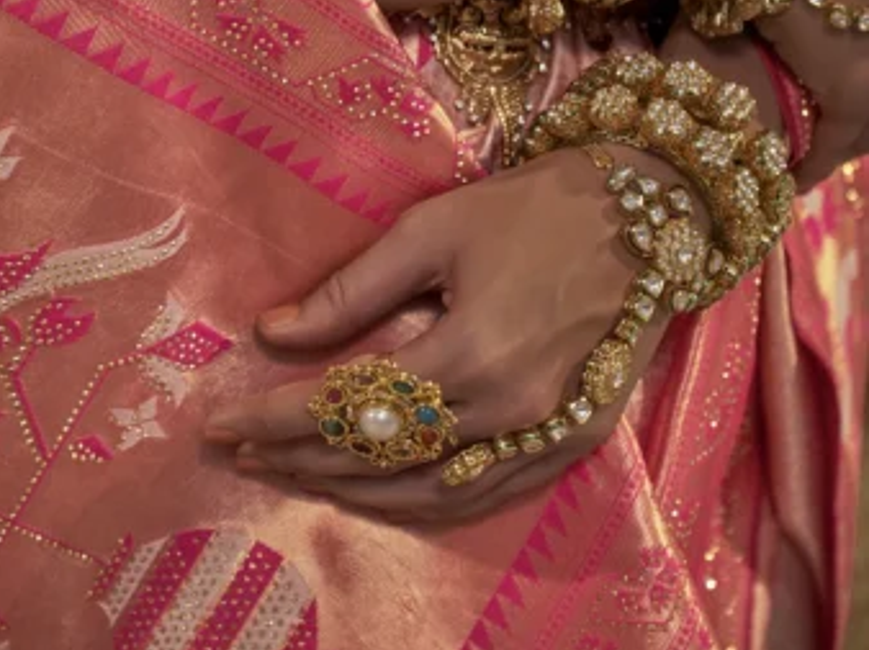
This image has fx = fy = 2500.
**Tell me if the gold ring at (381, 414) would slide into a 3 cm opening without touching the sides. Answer yes or no.**
No

**what is distance of the gold ring at (381, 414) to the camera
Answer in cm. Reply in plain English.**
Estimated at 70.0 cm.

